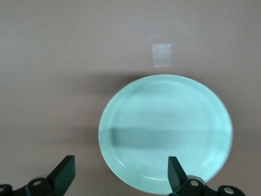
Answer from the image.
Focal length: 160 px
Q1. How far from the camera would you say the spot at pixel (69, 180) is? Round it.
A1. 14 cm

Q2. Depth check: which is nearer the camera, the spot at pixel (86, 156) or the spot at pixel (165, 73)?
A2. the spot at pixel (165, 73)

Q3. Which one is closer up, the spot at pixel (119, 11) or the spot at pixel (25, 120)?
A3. the spot at pixel (119, 11)

